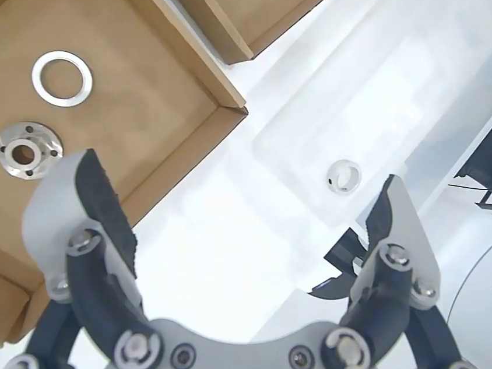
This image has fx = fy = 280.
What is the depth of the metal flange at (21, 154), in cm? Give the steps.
True span ≈ 5.6 cm
Edge pixels: (6, 171), (47, 126)
Span in the image = √((47 - 6)² + (171 - 126)²) = 61 px
Depth = focal length × true span / span in the image = 280 × 5.6 / 61 = 25.7 cm
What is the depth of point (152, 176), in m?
0.298
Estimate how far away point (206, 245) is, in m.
0.357
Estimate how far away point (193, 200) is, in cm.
33.6
